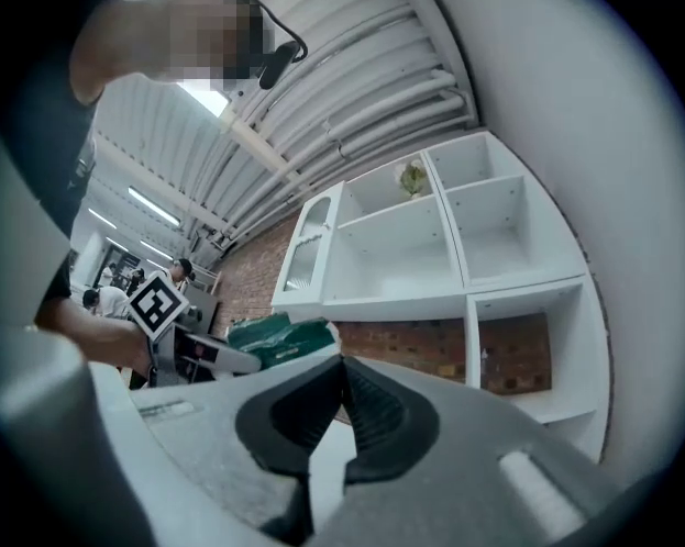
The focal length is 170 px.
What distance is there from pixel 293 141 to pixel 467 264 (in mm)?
2104

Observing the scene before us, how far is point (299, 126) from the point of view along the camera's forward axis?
1.43m

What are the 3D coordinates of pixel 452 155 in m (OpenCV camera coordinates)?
(0.495, -0.530, 0.573)

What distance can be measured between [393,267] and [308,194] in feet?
4.97

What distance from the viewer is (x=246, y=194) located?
2.40m

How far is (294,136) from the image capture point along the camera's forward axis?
5.042ft

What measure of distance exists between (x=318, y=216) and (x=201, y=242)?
404.8 centimetres

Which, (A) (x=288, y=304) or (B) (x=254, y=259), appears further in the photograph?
(B) (x=254, y=259)

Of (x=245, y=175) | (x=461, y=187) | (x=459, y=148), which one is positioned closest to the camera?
(x=461, y=187)

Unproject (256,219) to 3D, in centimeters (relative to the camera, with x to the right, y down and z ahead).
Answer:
(-125.7, -79.6, 222.2)

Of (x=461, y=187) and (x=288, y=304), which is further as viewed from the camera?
(x=288, y=304)

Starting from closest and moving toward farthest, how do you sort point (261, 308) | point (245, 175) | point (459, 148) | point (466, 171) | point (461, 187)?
point (461, 187), point (459, 148), point (466, 171), point (261, 308), point (245, 175)

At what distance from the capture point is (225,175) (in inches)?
80.47

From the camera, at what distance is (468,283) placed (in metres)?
0.32

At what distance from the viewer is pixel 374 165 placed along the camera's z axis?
1.42m

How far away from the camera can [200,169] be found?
1907mm

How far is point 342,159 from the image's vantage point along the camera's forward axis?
4.471 ft

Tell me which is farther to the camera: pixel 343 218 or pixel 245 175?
pixel 245 175

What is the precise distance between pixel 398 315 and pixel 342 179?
1.56m

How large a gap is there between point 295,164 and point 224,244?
2.55m

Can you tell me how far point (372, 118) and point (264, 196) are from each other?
153.1cm

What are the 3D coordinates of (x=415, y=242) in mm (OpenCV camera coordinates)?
(319, -137, 691)

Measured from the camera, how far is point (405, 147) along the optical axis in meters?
1.21
